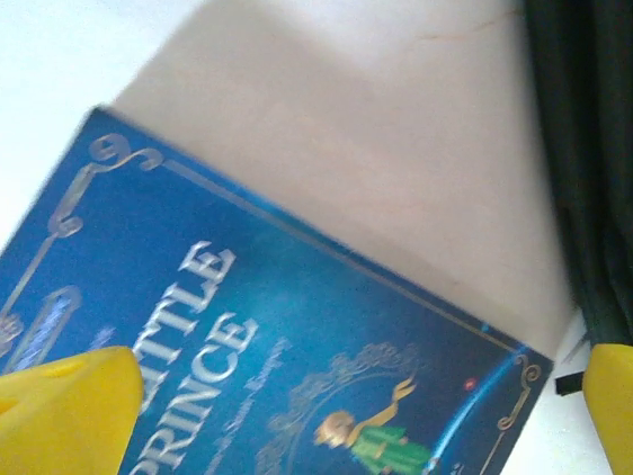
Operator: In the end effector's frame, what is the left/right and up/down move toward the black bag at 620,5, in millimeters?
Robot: It's 100 mm right and 68 mm up in the gripper's frame.
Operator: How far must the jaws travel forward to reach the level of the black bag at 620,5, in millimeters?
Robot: About 117 mm, forward only.
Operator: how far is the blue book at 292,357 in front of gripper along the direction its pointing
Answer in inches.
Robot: Around 1.9 in forward.
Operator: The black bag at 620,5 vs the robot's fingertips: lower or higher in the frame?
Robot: The black bag at 620,5 is higher in the frame.
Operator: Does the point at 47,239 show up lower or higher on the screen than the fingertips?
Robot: In the photo, the point at 47,239 appears higher than the fingertips.
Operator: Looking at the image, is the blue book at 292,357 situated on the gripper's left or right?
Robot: For the blue book at 292,357, it's left.
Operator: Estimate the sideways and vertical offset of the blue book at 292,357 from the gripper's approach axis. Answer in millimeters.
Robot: You'd move 24 mm left and 44 mm down.
